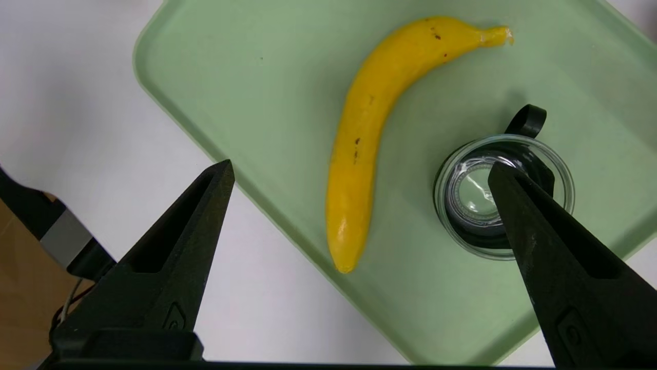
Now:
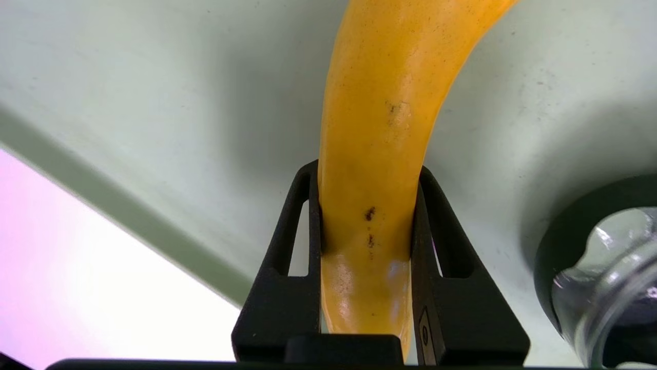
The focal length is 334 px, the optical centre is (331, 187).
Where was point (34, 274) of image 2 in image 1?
[157, 205]
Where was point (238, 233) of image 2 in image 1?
[276, 179]
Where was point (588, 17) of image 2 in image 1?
[446, 72]
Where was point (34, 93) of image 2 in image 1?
[193, 102]
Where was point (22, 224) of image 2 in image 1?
[163, 172]
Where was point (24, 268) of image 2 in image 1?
[154, 200]
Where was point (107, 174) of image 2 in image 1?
[215, 143]
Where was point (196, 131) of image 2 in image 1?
[264, 122]
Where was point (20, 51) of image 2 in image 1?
[194, 84]
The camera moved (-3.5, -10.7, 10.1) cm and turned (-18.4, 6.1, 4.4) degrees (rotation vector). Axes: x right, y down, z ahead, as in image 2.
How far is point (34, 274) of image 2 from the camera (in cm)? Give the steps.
In image 1: (157, 205)
Lens distortion: small
With the camera's turn undone = (157, 205) rotated by (18.4, -6.1, -4.4) degrees = (100, 110)
Shift in y = 110 - 274 = -164 px
Pixels from centre = 110 - 187 = -77 px
Depth = (focal length * move down - pixels from centre * move ahead) / shift = (334 * (-10.7) - (-77) * 10.1) / (-164) = (-3573.8 - (-777.7)) / (-164) = -2796.1 / (-164) = 17.0 cm
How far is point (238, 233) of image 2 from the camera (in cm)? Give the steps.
In image 1: (276, 179)
Lens distortion: small
With the camera's turn undone = (276, 179) rotated by (18.4, -6.1, -4.4) degrees = (229, 72)
Shift in y = 72 - 233 = -161 px
Pixels from centre = 72 - 187 = -115 px
Depth = (focal length * move down - pixels from centre * move ahead) / shift = (334 * (-10.7) - (-115) * 10.1) / (-161) = (-3573.8 - (-1161.5)) / (-161) = -2412.3 / (-161) = 15.0 cm
